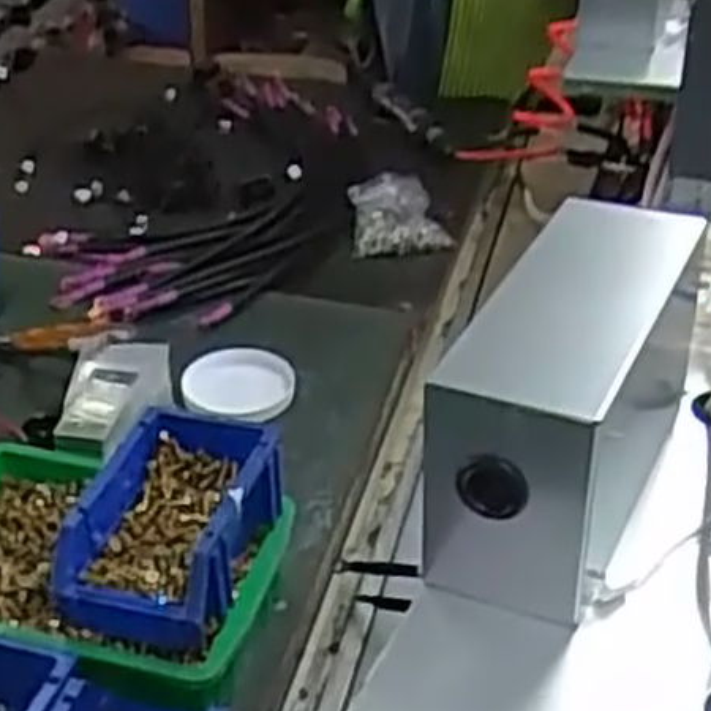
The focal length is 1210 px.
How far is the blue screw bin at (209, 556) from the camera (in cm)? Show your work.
Edge pixels: (224, 420), (107, 637)
Physical size ~ 16.5 cm
Size in the image = sqrt((224 - 107)**2 + (637 - 420)**2) = 247 px
Depth = focal length * physical size / size in the image = 1210 * 16.5 / 247 = 80.8 cm
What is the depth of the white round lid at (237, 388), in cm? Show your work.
Edge pixels: (181, 374), (296, 391)
Physical size ~ 10.6 cm
Size in the image = sqrt((296 - 181)**2 + (391 - 374)**2) = 116 px
Depth = focal length * physical size / size in the image = 1210 * 10.6 / 116 = 110.6 cm
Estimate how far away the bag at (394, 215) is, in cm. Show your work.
Edge pixels: (353, 243), (454, 243)
Physical size ~ 11.7 cm
Size in the image = 454 - 353 = 101 px
Depth = focal length * physical size / size in the image = 1210 * 11.7 / 101 = 140.2 cm
